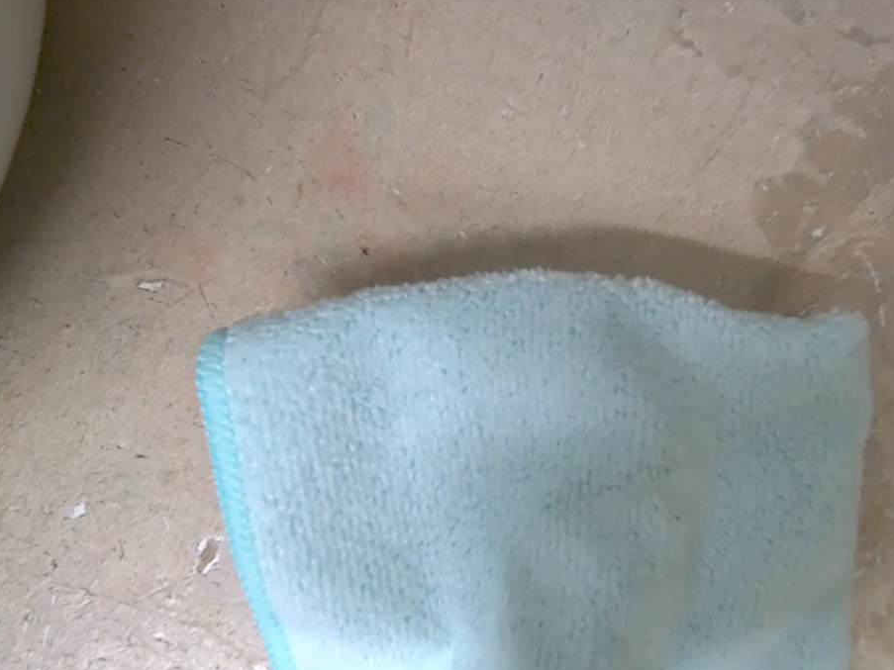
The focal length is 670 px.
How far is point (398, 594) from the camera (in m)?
0.15
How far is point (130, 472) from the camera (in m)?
0.18
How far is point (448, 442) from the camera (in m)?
0.15
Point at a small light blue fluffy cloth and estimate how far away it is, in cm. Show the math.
Position in the image: (540, 471)
Edges: (256, 615), (848, 615)
Span in the image = 848 − 256 = 592 px
Physical span ≈ 13.5 cm
Depth = focal length × physical span ÷ span in the image = 670 × 13.5 ÷ 592 = 15.3 cm
